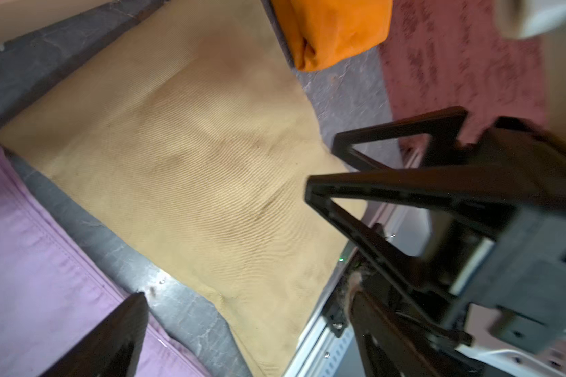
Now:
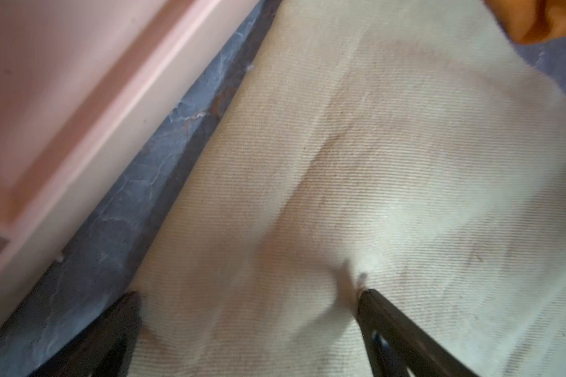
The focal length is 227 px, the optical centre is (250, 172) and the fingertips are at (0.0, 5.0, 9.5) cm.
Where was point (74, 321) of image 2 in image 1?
out of view
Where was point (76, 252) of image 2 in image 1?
[16, 50]
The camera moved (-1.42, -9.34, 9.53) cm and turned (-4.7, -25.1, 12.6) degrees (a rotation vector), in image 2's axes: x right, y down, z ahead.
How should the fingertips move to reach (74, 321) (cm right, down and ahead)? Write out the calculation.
Match in image 1: out of view, so can't triangulate
Depth ≈ 10.0 cm
Right of the camera ≈ -7.7 cm
Down from the camera ≈ 6.2 cm
From the fingertips = (right, down, depth) - fingertips = (-7.7, 6.2, 10.0) - (0.0, 5.0, 9.5) = (-7.7, 1.2, 0.5) cm
If I closed now, would that point be between the fingertips? no
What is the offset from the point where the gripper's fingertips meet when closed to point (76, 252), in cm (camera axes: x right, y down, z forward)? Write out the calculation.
Match in image 1: (16, 50)
Lens distortion: small, but non-square pixels can throw off triangulation
Depth ≈ 9.9 cm
Right of the camera ≈ -7.6 cm
Down from the camera ≈ 3.2 cm
From the fingertips = (right, down, depth) - fingertips = (-7.6, 3.2, 9.9) - (0.0, 5.0, 9.5) = (-7.6, -1.8, 0.4) cm
If I closed now, would that point be between the fingertips? no
